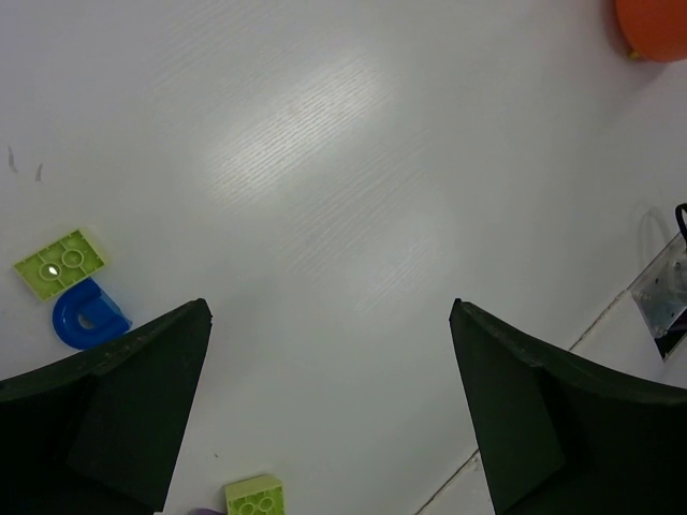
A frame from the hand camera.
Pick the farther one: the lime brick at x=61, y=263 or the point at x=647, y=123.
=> point at x=647, y=123
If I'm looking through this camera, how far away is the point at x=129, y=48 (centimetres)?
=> 30
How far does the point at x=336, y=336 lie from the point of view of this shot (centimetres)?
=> 39
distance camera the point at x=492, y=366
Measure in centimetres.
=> 11
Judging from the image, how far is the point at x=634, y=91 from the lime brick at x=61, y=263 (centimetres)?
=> 61
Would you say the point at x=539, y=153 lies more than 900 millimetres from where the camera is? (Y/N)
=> N.
